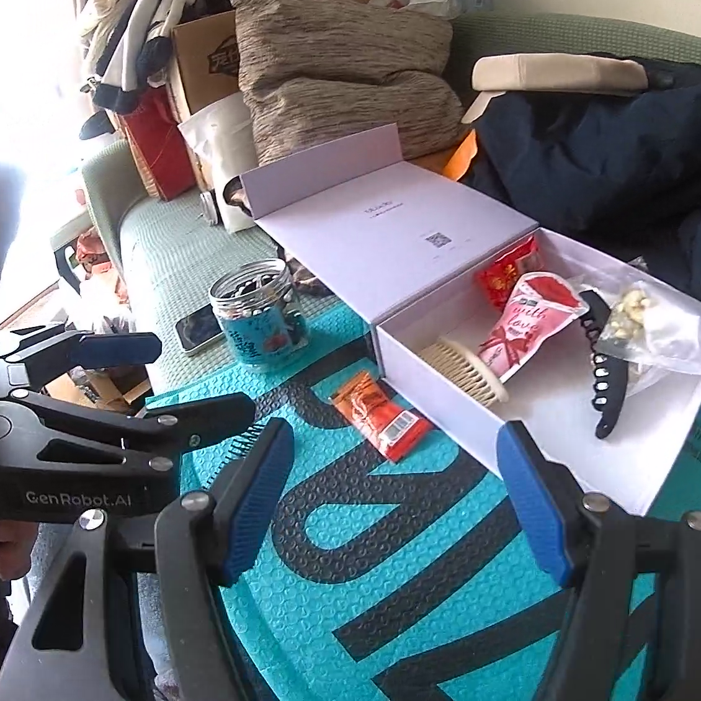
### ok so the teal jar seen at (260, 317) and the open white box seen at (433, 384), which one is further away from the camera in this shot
The teal jar

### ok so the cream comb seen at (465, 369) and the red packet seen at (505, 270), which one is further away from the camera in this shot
The red packet

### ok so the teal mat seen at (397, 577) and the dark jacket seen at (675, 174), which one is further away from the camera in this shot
The dark jacket

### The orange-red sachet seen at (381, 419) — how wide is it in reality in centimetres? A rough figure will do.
3cm

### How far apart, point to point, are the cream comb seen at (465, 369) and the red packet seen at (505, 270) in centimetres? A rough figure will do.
11cm

